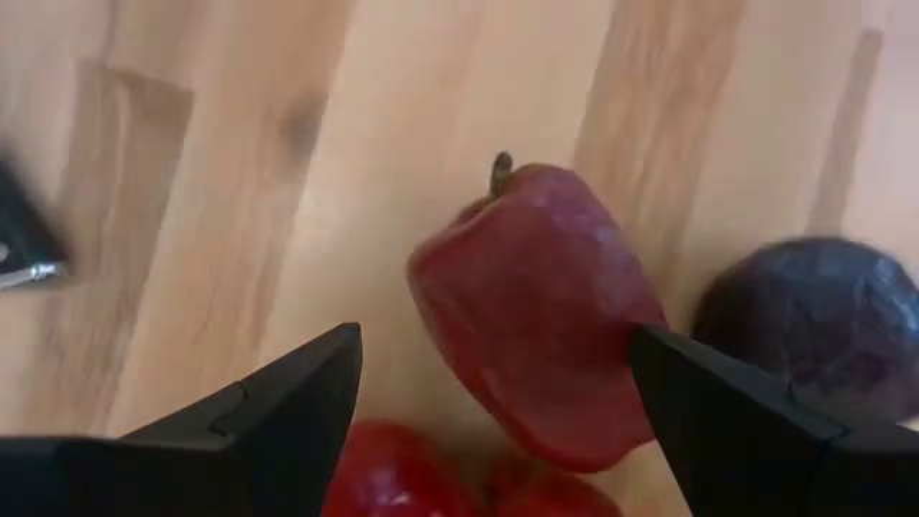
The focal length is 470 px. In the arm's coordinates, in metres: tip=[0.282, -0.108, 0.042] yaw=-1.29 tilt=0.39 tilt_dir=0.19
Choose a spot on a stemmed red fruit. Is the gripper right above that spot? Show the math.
Stemmed red fruit: pixel (534, 338)
Where the gripper would land: (504, 343)
Error right in the image ≈ 0.008 m
Error up in the image ≈ 0.002 m
Image right, in the arm's axes = (cos(yaw), sin(yaw)) = (cos(-1.29), sin(-1.29)) = (0.277, -0.961)
Image up, in the arm's axes = (-sin(yaw), cos(yaw)) = (0.961, 0.277)
Move = error right · image right + error up · image up = 0.008 · (0.277, -0.961) + 0.002 · (0.961, 0.277) = (0.004, -0.007) m
Goal = tip + move = (0.282, -0.108) + (0.004, -0.007) = (0.286, -0.115) m
Length of the move = √(0.004² + (-0.007)²) = 0.008 m
Lined up (within 0.02 m)? 0.008 < 0.02, so yes
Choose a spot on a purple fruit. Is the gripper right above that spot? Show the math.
Purple fruit: pixel (819, 323)
Where the gripper would land: (504, 343)
Error right in the image ≈ 0.084 m
Error up in the image ≈ 0.004 m
Image right, in the arm's axes = (cos(yaw), sin(yaw)) = (cos(-1.29), sin(-1.29)) = (0.277, -0.961)
Image up, in the arm's axes = (-sin(yaw), cos(yaw)) = (0.961, 0.277)
Move = error right · image right + error up · image up = 0.084 · (0.277, -0.961) + 0.004 · (0.961, 0.277) = (0.027, -0.080) m
Goal = tip + move = (0.282, -0.108) + (0.027, -0.080) = (0.309, -0.188) m
Length of the move = √(0.027² + (-0.080)²) = 0.084 m
Lined up (within 0.02 m)? 0.084 ≥ 0.02, so no
